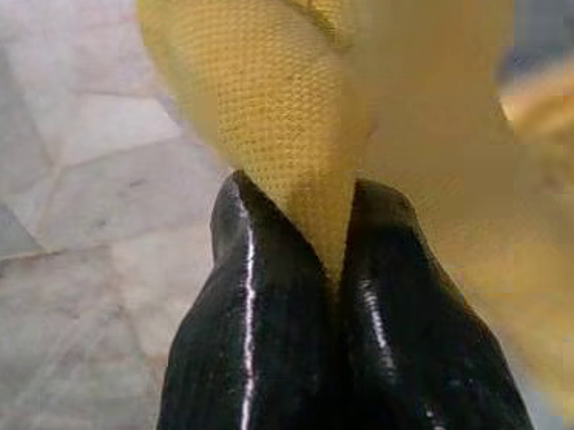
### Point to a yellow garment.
283,62

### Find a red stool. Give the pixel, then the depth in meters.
I don't see any red stool in this image.

